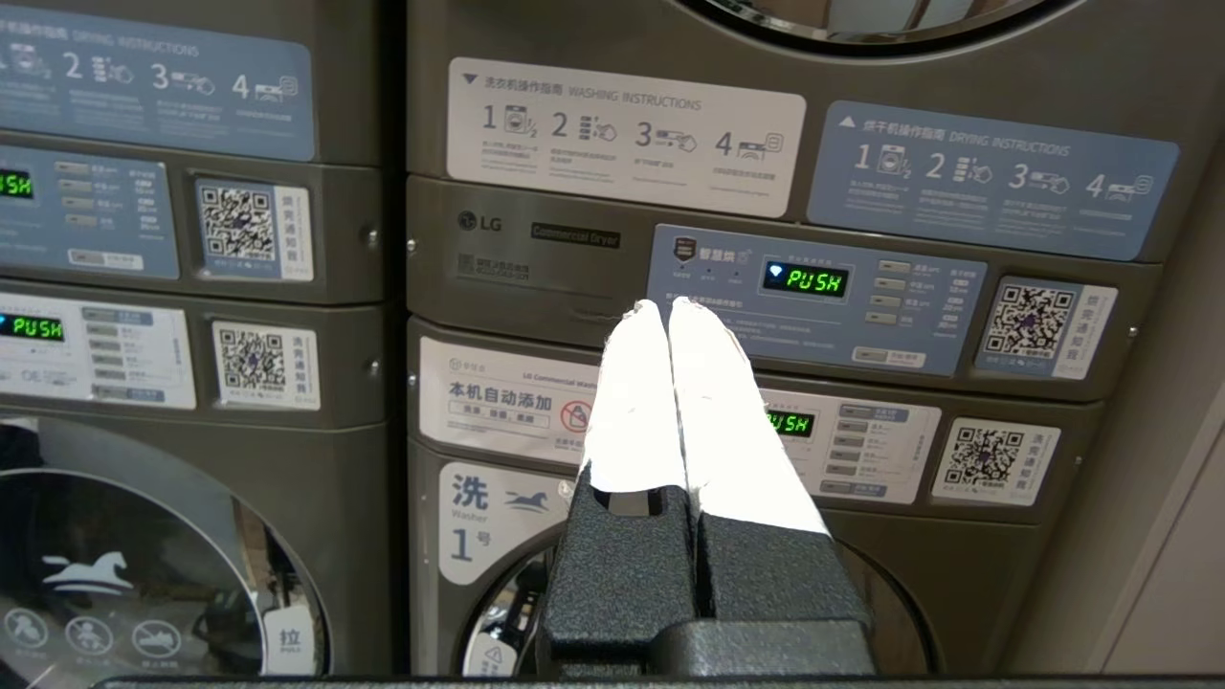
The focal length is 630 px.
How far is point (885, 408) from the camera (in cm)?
56.8
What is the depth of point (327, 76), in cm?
52.8
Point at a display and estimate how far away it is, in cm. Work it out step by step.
Pixel: (823, 280)
Opposite edges: (765, 274), (847, 284)
Apparent size = sqrt((847 - 765)^2 + (284 - 274)^2) = 83 px
Physical size ≈ 7.0 cm
Depth = focal length * physical size / apparent size = 630 * 7.0 / 83 = 53.1 cm
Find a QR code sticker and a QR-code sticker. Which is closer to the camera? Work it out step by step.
QR code sticker: at (1031, 314), depth ≈ 54.4 cm
QR-code sticker: at (265, 355), depth ≈ 60.9 cm
Compare the depths: 54.4 < 60.9
Closer: QR code sticker
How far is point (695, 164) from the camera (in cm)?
50.2
